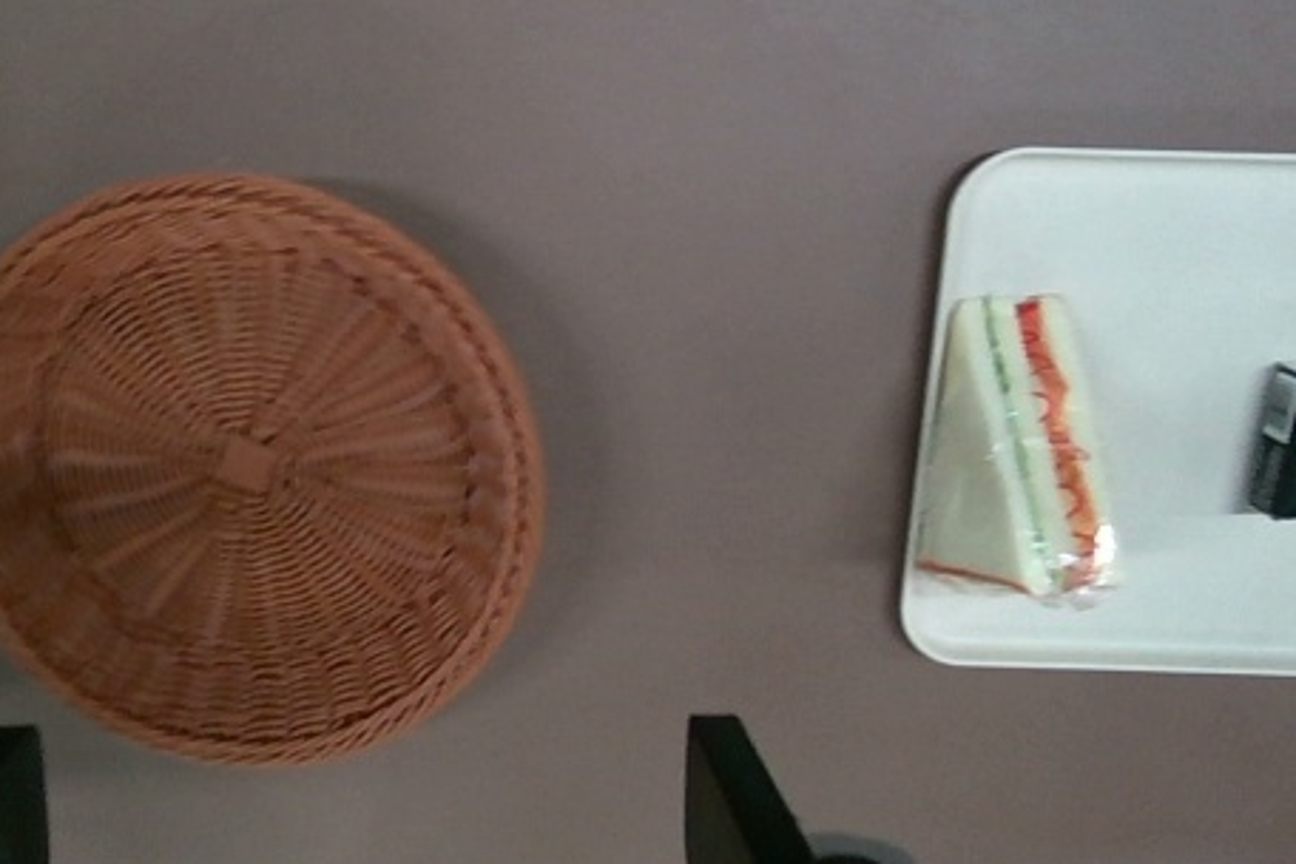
If this photo were flipped top to bottom, which half would the part of the cream tray at [1183, 243] appear in, left or right?
=> right
Relative to the cream tray at [1183, 243], is steering to the right a move toward or away from it?
=> toward
